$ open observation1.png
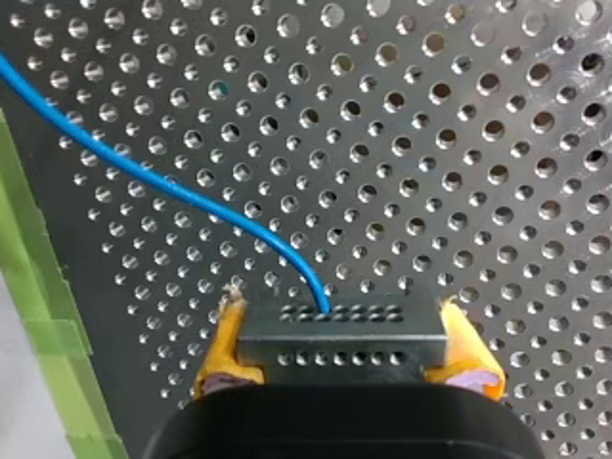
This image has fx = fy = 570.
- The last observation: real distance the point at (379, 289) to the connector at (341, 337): 7.3 inches
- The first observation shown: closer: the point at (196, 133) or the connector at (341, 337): The connector at (341, 337)
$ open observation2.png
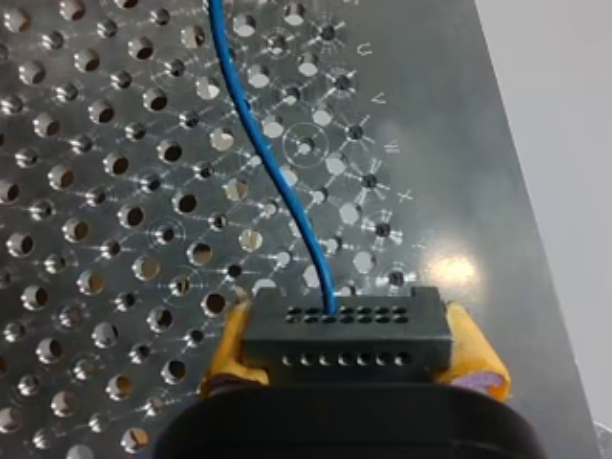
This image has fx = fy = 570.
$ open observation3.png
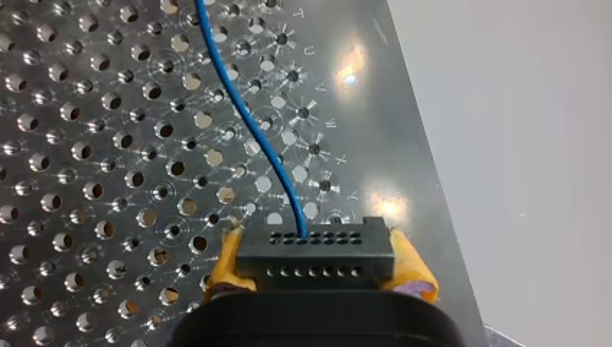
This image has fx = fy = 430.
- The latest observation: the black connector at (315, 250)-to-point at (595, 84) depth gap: 5.7 inches
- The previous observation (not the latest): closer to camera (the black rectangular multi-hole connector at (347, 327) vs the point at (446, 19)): The black rectangular multi-hole connector at (347, 327)
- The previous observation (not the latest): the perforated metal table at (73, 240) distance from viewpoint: 8.5 inches
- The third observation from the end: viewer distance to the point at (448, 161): 10.2 inches
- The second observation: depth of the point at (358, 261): 8.8 inches
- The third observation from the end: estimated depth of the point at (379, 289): 11.6 inches
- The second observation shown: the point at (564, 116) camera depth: 9.3 inches
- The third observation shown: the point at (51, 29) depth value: 8.4 inches
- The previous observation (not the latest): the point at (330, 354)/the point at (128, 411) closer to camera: The point at (330, 354)
